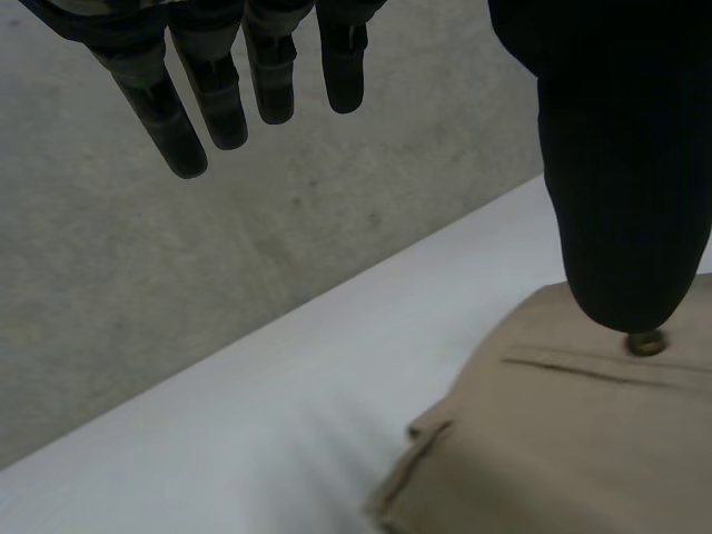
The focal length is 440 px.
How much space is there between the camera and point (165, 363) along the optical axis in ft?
2.07

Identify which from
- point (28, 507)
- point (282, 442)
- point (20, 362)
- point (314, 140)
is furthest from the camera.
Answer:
point (314, 140)

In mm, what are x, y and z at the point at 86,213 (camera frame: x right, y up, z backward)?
(-360, 77, -576)

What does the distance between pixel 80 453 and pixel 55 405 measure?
0.10 m

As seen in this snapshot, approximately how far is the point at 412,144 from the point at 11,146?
22.73 inches

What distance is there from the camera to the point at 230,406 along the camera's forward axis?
478 millimetres

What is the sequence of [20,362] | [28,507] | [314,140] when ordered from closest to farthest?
[28,507]
[20,362]
[314,140]

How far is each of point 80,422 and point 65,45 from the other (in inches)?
19.55

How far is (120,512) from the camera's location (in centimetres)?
38.5

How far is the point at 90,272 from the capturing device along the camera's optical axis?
584mm

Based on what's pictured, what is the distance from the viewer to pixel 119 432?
0.54 metres

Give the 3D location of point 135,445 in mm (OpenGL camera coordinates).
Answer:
(-250, -197, -488)

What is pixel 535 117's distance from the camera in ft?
2.89

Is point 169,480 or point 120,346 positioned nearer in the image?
point 169,480

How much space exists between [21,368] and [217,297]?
260mm

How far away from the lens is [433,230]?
79.6 cm

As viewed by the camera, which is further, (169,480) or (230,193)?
(230,193)

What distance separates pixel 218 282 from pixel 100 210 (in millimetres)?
183

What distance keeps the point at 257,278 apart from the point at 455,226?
35.7cm

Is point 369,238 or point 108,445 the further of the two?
point 369,238

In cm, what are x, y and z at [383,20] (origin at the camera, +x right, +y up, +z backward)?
(4.4, 41.8, -72.4)

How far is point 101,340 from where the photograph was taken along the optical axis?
0.60 meters

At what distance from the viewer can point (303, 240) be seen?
2.300 feet
